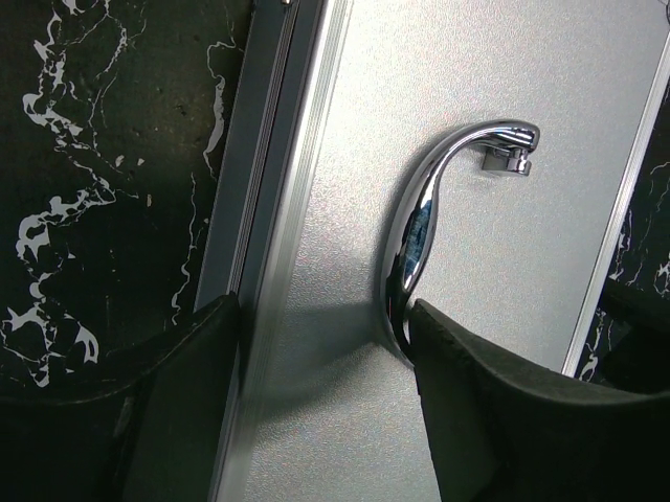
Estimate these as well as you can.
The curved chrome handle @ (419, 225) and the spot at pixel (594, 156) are 98 millimeters apart.
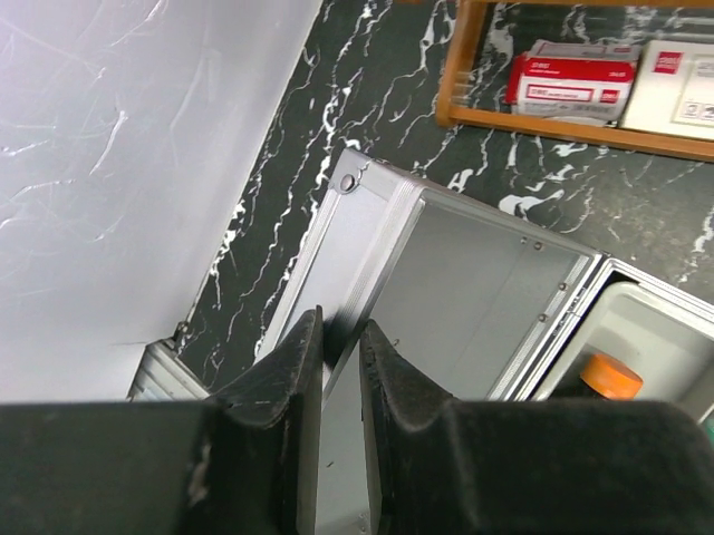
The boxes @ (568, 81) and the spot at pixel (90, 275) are 443 millimeters apart.
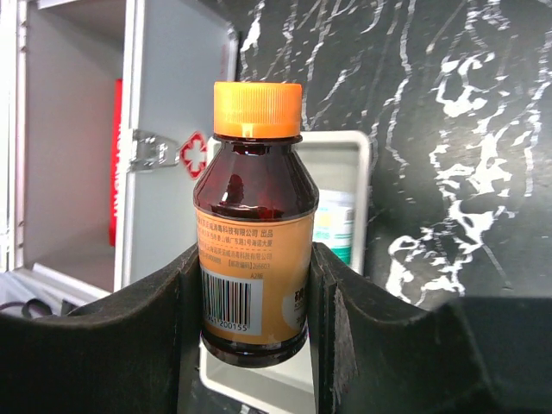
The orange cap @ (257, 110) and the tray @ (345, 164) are 187 millimeters apart.
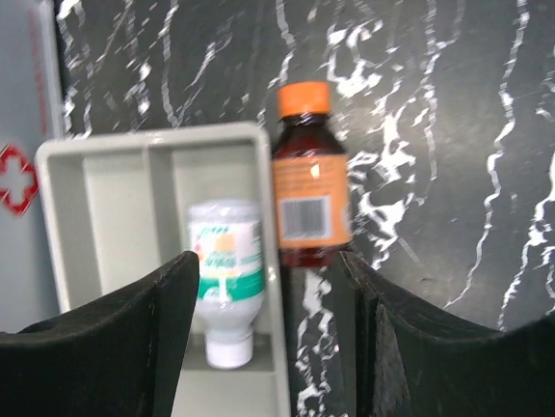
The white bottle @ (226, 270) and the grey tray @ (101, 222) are 112 millimeters apart.
